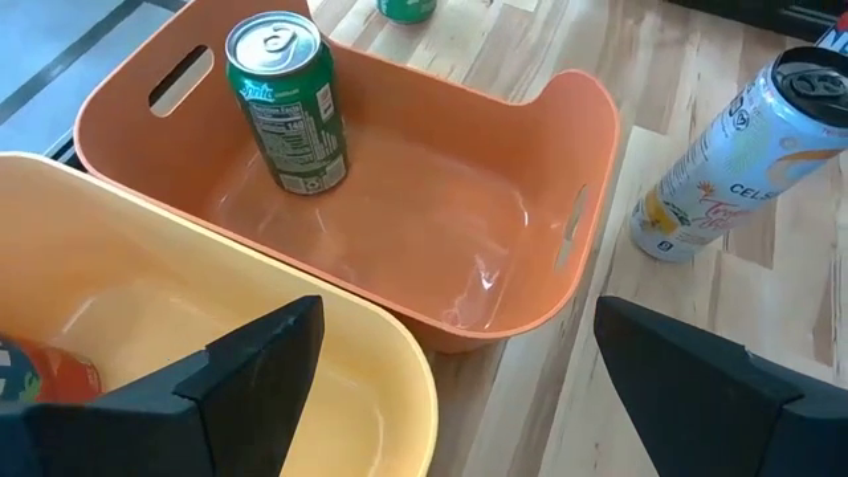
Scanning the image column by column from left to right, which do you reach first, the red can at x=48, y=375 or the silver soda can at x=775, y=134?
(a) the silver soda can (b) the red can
b
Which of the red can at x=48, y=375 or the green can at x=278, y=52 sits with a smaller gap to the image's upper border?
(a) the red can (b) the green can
b
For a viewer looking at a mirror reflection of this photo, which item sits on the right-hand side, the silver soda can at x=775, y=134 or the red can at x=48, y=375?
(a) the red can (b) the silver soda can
a
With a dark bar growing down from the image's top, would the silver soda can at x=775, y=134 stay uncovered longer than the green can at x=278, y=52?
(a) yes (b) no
a
